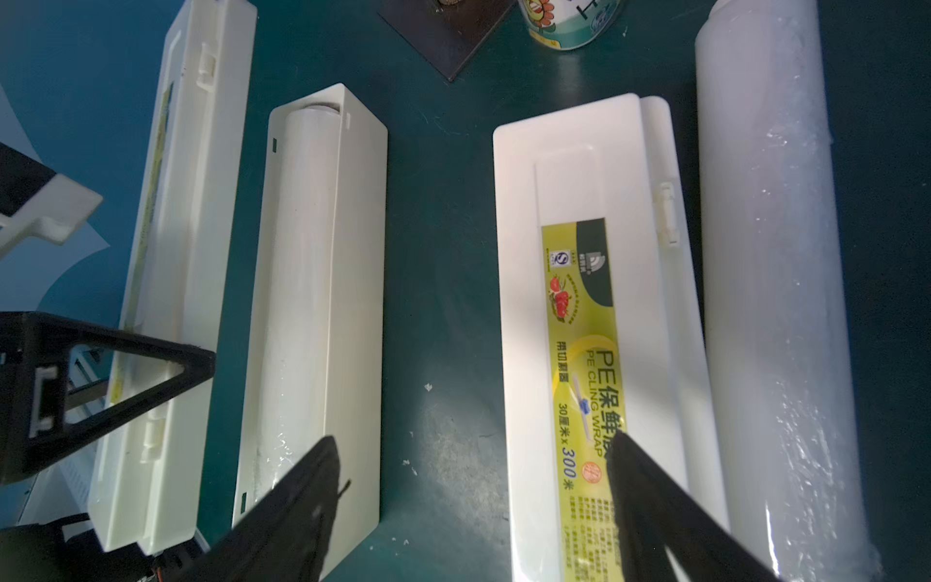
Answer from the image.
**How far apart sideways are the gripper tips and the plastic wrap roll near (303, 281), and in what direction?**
That's 127 mm left.

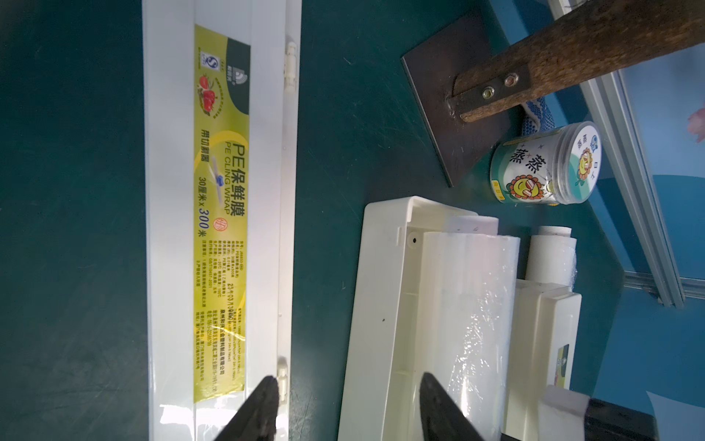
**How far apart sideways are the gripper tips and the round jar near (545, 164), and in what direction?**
That's 219 mm right.

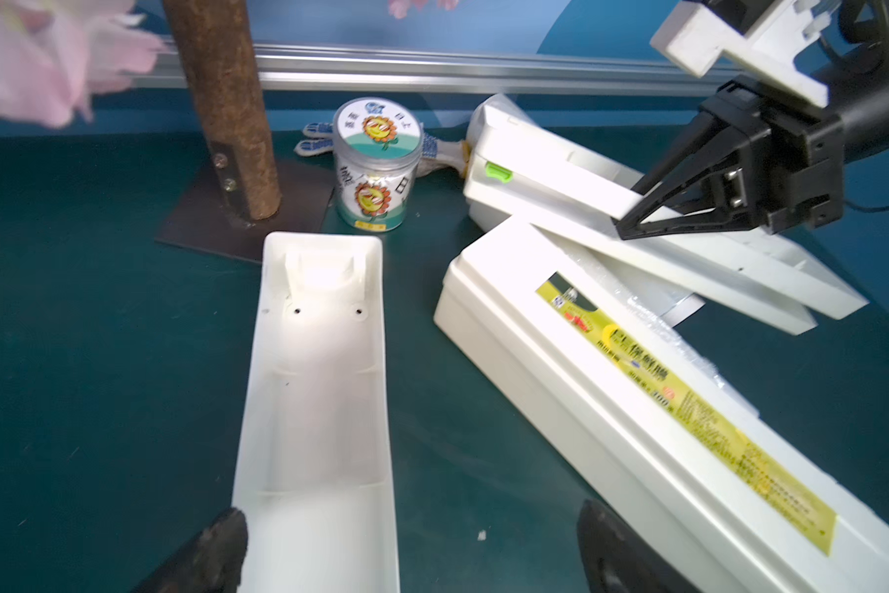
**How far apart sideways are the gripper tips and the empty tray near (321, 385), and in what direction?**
That's 70 mm left.

